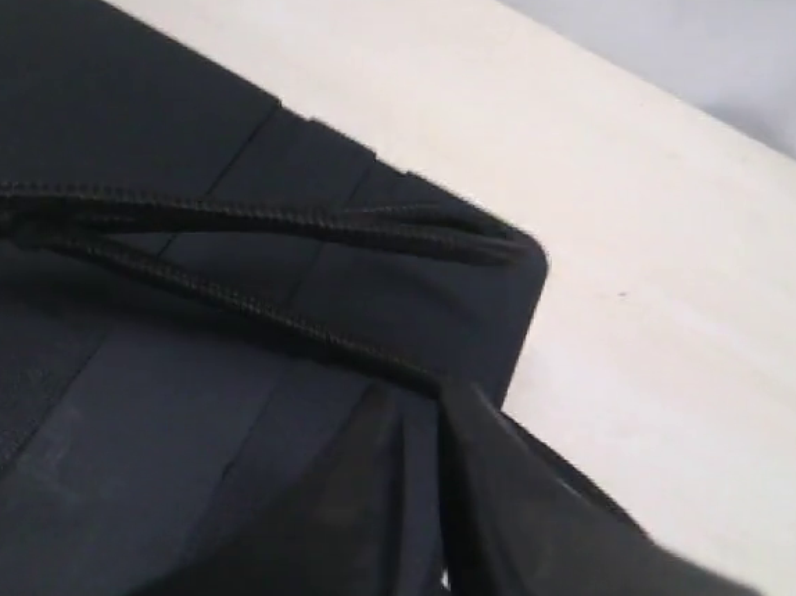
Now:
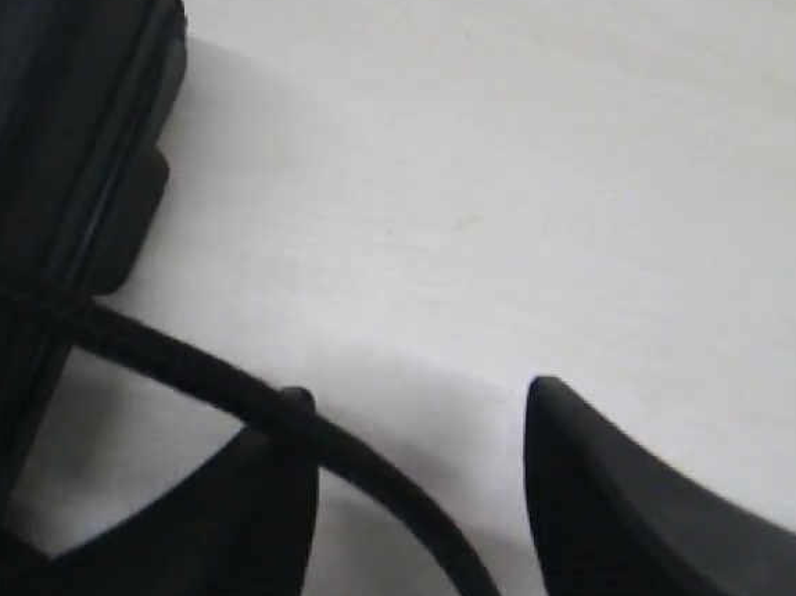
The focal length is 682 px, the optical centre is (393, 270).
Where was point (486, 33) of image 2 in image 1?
[612, 330]
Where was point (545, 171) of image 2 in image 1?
[650, 408]
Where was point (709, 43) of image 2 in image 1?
[723, 353]
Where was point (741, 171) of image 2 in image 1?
[749, 425]
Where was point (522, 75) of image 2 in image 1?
[632, 354]
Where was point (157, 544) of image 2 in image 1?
on the gripper
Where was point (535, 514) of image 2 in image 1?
on the gripper
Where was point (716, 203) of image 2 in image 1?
[738, 440]
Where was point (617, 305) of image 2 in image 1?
[695, 491]
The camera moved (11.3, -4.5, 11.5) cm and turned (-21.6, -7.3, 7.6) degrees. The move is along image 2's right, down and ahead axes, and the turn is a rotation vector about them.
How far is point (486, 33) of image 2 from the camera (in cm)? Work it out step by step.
Same point in image 1: (612, 330)
Lens distortion: small
With the camera's turn undone = (612, 330) rotated by (21.6, 7.3, -7.6) degrees = (715, 24)
Parallax in x = 715 - 486 = 229 px
Pixels from centre = 715 - 393 = 322 px
Depth = (focal length · move right - pixels from centre · move ahead) / parallax = (682 · 11.3 - 322 · 11.5) / 229 = (7706.6 - 3703) / 229 = 4003.6 / 229 = 17.5 cm
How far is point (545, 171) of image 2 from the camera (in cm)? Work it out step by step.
Same point in image 1: (650, 408)
Lens distortion: small
With the camera's turn undone = (650, 408) rotated by (21.6, 7.3, -7.6) degrees = (757, 105)
Parallax in x = 757 - 545 = 212 px
Pixels from centre = 757 - 393 = 364 px
Depth = (focal length · move right - pixels from centre · move ahead) / parallax = (682 · 11.3 - 364 · 11.5) / 212 = (7706.6 - 4186) / 212 = 3520.6 / 212 = 16.6 cm
